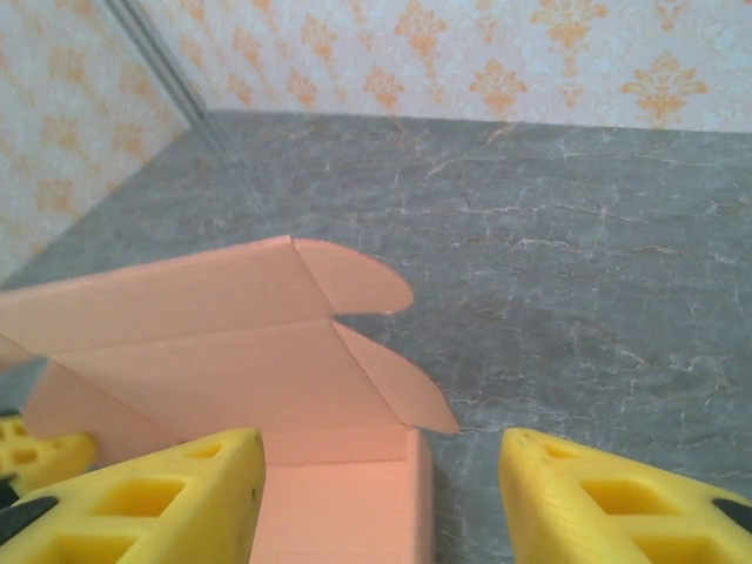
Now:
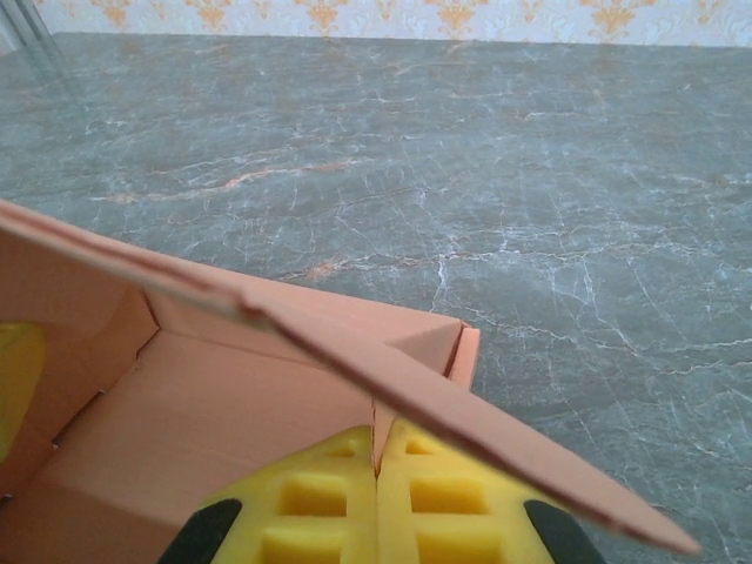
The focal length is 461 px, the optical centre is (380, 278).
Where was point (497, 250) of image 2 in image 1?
hidden
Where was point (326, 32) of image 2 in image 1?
[391, 112]
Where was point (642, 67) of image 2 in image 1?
[677, 171]
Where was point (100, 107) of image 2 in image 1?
[214, 203]
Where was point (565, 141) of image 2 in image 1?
[536, 283]
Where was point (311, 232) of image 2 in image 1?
hidden
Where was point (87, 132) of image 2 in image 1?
[200, 231]
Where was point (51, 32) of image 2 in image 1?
[209, 110]
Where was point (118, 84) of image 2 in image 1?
[231, 176]
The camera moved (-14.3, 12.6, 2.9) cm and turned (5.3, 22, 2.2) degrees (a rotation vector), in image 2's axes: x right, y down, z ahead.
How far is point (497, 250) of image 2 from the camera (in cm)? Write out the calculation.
Same point in image 1: hidden, so can't triangulate
Depth by eye ≈ 23.8 cm
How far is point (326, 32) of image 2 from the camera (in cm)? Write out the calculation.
Same point in image 1: (391, 112)
Lens distortion: small
With the camera's turn undone = (391, 112) rotated by (-5.3, -22, -2.2) degrees = (203, 153)
Disparity in x = 203 - 326 = -123 px
Pixels from centre = 203 - 380 = -177 px
Depth = (focal length × move right - pixels from centre × move ahead) / disparity = (461 × (-14.3) - (-177) × 2.9) / (-123) = (-6592.3 - (-513.3)) / (-123) = -6079 / (-123) = 49.4 cm
